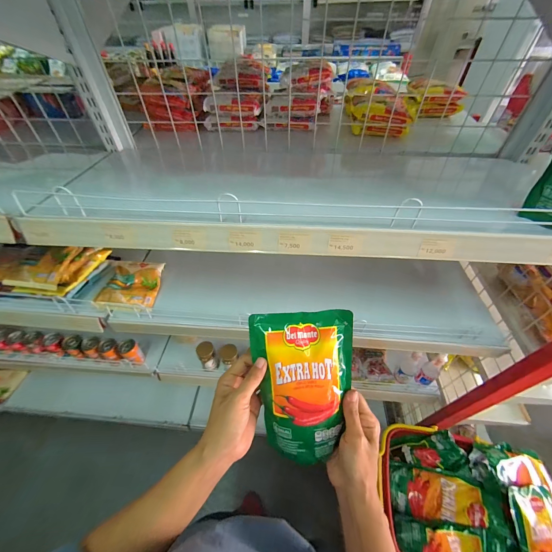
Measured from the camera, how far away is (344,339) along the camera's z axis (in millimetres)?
338

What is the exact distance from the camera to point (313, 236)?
0.363 metres

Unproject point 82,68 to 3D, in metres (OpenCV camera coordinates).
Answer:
(-0.377, -0.403, 0.494)

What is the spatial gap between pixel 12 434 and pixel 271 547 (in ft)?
5.861

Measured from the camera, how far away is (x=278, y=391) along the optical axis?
0.330 m

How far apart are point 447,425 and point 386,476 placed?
29.3cm

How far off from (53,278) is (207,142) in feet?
1.616

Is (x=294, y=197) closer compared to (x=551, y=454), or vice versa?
(x=294, y=197)

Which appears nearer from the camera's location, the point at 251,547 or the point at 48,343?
the point at 251,547

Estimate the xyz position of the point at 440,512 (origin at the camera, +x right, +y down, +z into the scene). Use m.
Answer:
(0.389, 0.559, 0.612)

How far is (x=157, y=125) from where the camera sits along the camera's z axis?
2.156ft

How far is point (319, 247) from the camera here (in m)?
0.370

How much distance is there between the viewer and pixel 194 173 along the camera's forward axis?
26.56 inches

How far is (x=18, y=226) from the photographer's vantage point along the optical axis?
40.4 cm

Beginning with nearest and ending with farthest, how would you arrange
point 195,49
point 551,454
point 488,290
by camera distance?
point 488,290, point 551,454, point 195,49

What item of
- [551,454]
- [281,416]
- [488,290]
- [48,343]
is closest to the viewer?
[281,416]

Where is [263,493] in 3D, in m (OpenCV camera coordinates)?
(-0.057, 1.008, 1.199)

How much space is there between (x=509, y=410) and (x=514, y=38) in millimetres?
2484

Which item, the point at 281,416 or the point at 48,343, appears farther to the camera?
the point at 48,343

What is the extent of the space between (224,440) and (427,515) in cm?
65.4

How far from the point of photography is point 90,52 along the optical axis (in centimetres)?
48.5

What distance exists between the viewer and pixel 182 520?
293 millimetres

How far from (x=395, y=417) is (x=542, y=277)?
0.956 meters
